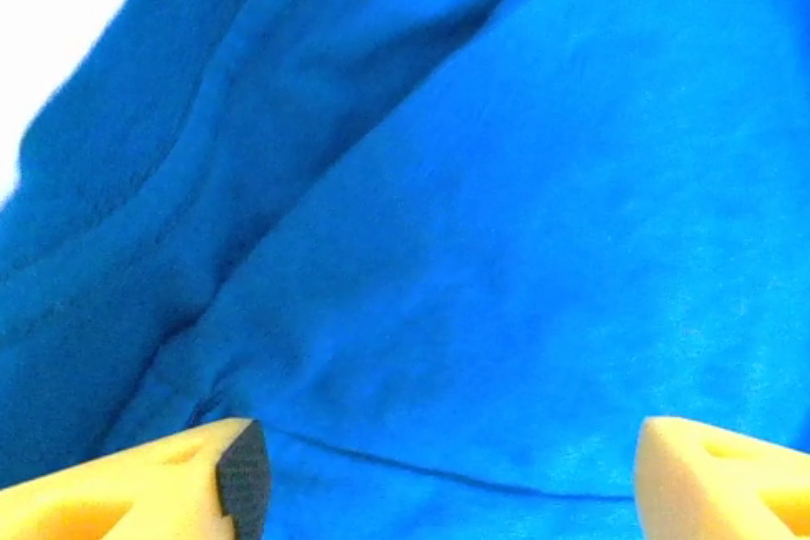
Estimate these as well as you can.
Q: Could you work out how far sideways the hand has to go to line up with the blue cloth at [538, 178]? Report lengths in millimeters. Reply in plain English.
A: The side-to-side move that centers the gripper on the blue cloth at [538, 178] is 19 mm right.
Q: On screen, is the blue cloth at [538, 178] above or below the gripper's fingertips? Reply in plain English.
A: In the photo, the blue cloth at [538, 178] is above the gripper's fingertips.
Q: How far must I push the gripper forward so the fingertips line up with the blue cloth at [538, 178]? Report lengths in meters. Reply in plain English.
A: Counting only the direction the gripper points, the blue cloth at [538, 178] is ahead of the jaw tips by 0.058 m.
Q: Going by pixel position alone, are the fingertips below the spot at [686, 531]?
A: No.
